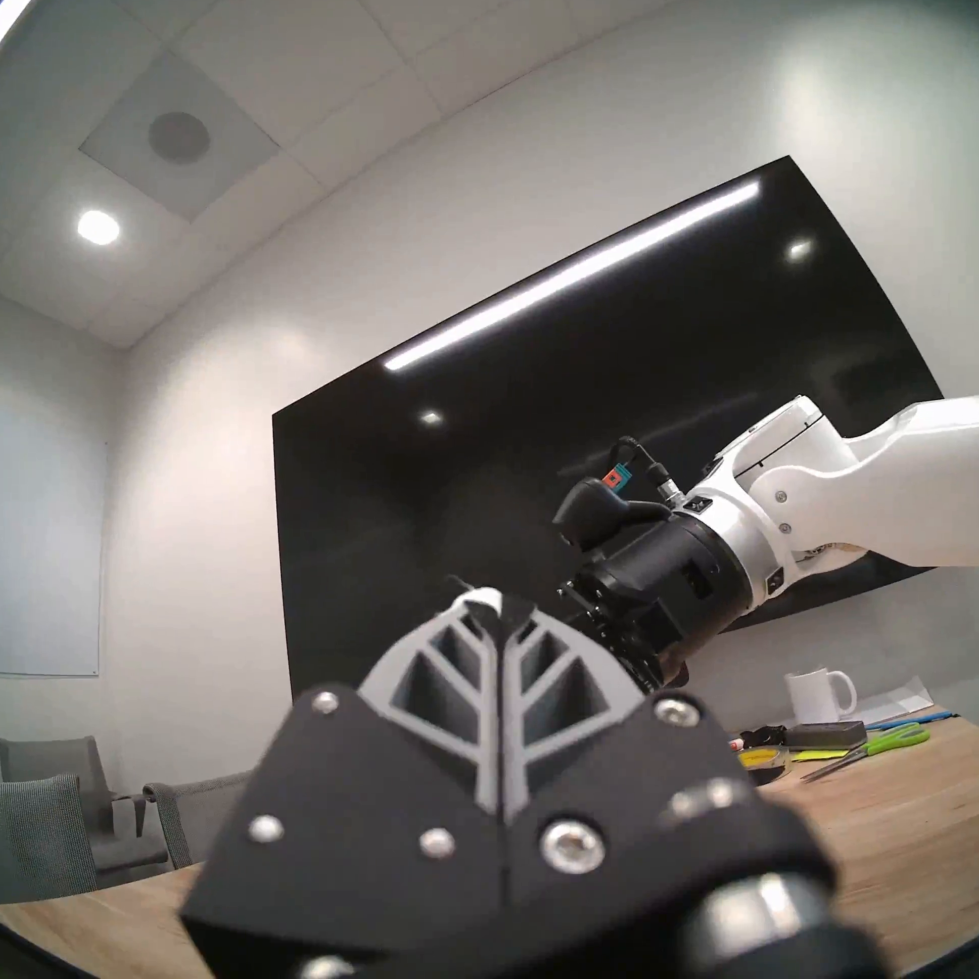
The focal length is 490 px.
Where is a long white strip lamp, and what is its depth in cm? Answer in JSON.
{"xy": [655, 235], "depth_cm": 113.0}
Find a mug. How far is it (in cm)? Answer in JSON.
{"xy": [817, 705], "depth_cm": 78.5}
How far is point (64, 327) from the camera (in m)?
2.312
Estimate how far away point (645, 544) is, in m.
0.272
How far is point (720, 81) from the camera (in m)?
1.290
